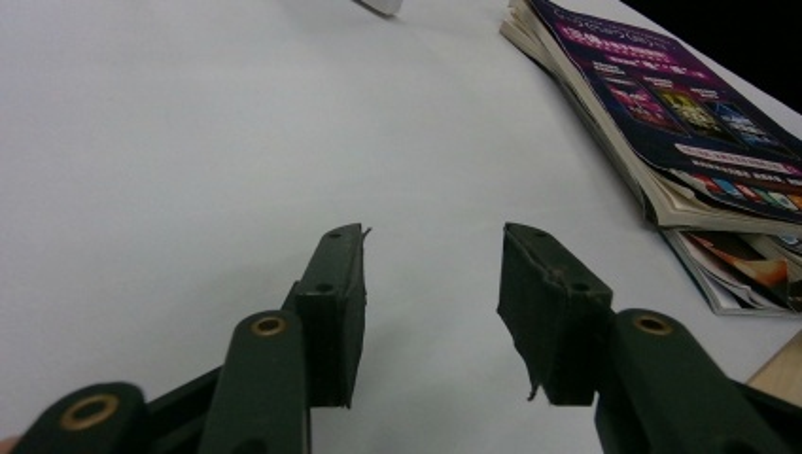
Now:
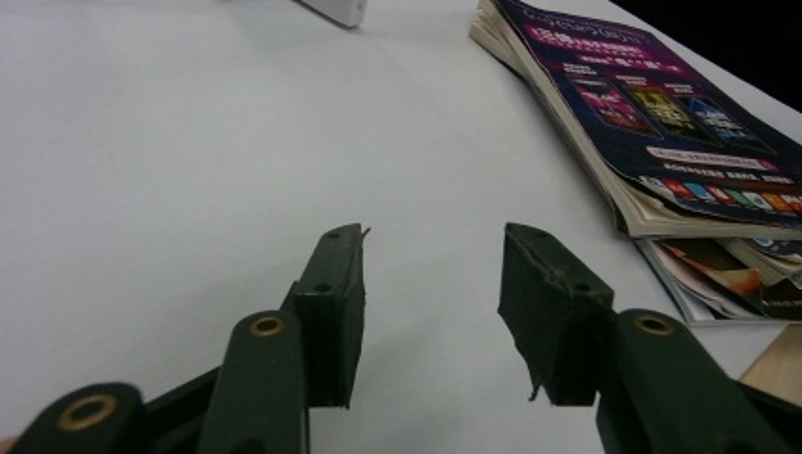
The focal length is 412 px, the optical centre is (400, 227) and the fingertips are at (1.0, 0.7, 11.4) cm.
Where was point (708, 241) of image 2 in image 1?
[734, 236]
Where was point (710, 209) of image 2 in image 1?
[739, 203]
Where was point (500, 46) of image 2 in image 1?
[530, 42]
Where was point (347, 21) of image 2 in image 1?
[385, 10]
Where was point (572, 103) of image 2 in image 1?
[604, 98]
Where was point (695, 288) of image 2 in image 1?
[722, 277]
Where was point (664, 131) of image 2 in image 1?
[691, 130]
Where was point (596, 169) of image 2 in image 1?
[626, 160]
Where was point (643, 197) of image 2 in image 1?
[675, 187]
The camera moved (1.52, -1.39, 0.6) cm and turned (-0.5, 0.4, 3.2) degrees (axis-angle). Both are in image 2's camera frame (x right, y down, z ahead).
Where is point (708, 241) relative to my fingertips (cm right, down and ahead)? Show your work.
Match in image 1: (734, 236)
Lens distortion: small
Corrected for the turn = (734, 236) rotated by (0.5, -0.4, -3.2) degrees = (729, 214)
Parallax in y = 214 - 241 = -27 px
Pixels from centre = 214 - 227 = -13 px
Depth = (focal length × move down - pixels from centre × move ahead) / parallax = (412 × (-1.39) - (-13) × 0.6) / (-27) = (-572.68 - (-7.8)) / (-27) = -564.88 / (-27) = 20.9 cm
Right of the camera ≈ 15.8 cm
Down from the camera ≈ 0.7 cm
Offset = (right, down, depth) - fingertips = (15.8, 0.7, 20.9) - (1.0, 0.7, 11.4) = (14.8, 0.0, 9.5) cm
Would the fingertips close on that exact spot? no
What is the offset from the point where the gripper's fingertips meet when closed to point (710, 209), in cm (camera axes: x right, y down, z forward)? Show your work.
Match in image 1: (739, 203)
Lens distortion: small
Corrected for the turn = (739, 203) rotated by (0.5, -0.4, -3.2) degrees = (733, 181)
Parallax in y = 181 - 209 = -28 px
Pixels from centre = 181 - 227 = -46 px
Depth = (focal length × move down - pixels from centre × move ahead) / parallax = (412 × (-1.39) - (-46) × 0.6) / (-28) = (-572.68 - (-27.6)) / (-28) = -545.08 / (-28) = 19.5 cm
Right of the camera ≈ 14.9 cm
Down from the camera ≈ -0.9 cm
Offset = (right, down, depth) - fingertips = (14.9, -0.9, 19.5) - (1.0, 0.7, 11.4) = (13.9, -1.6, 8.1) cm
Would the fingertips close on that exact spot? no
